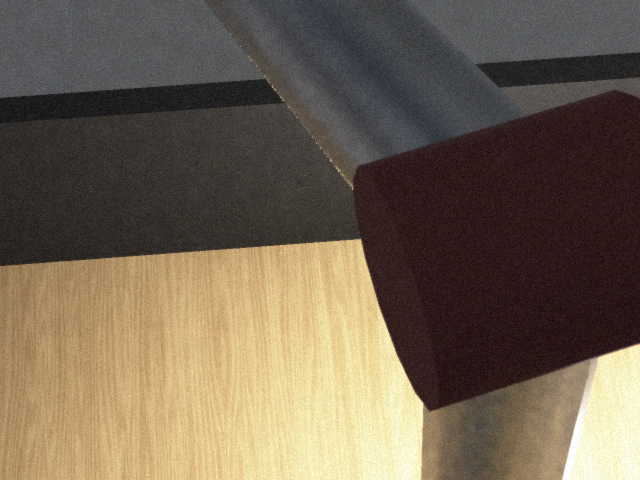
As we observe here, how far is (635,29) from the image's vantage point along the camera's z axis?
2328 mm

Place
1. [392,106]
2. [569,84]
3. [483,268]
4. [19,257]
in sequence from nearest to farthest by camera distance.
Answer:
[483,268] < [392,106] < [569,84] < [19,257]

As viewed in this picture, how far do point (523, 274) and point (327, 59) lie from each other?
0.424ft

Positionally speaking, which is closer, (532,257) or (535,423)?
(532,257)

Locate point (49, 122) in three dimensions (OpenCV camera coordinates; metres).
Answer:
(-0.184, -0.080, 0.982)

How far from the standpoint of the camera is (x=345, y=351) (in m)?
1.162

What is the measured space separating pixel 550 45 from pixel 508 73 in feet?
4.461

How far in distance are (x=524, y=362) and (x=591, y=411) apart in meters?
0.742

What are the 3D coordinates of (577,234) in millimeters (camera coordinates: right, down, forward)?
(73, -2, 410)

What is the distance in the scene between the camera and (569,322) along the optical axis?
1.365 feet

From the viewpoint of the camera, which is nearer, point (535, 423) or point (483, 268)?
point (483, 268)

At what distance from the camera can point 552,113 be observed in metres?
0.441

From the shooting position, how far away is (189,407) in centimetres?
114.3

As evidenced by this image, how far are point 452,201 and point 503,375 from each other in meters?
0.055

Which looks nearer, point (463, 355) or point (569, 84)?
point (463, 355)

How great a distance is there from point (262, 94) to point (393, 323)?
0.543 m

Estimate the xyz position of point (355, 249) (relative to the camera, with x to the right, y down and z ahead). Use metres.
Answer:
(0.029, 0.008, 1.199)

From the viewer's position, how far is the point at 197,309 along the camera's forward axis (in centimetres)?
117.7

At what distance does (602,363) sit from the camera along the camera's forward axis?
1157mm

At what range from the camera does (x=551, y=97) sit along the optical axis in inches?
39.63

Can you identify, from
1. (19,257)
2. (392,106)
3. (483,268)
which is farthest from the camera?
(19,257)

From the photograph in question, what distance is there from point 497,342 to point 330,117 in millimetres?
117

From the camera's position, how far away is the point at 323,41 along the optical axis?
506 mm
